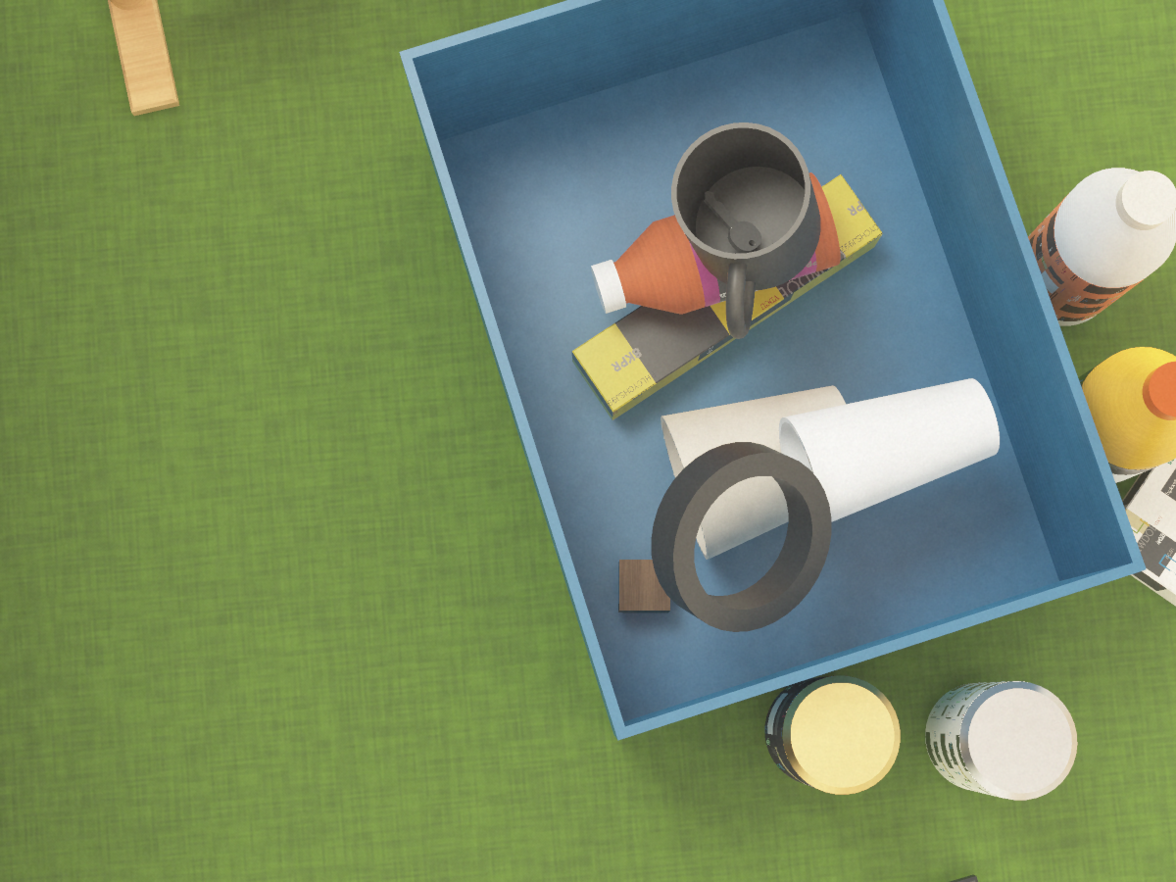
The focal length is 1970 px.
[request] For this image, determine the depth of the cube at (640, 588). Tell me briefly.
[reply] I'd say 119.8 cm.
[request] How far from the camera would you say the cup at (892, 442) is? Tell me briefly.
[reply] Roughly 110.1 cm.
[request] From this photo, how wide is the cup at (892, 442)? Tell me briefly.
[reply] Maybe 5.5 cm.
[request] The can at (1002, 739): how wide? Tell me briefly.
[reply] 6.3 cm
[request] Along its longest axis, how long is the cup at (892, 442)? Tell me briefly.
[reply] I'd guess 11.4 cm.
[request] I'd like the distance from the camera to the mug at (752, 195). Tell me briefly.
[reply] Around 115.2 cm.
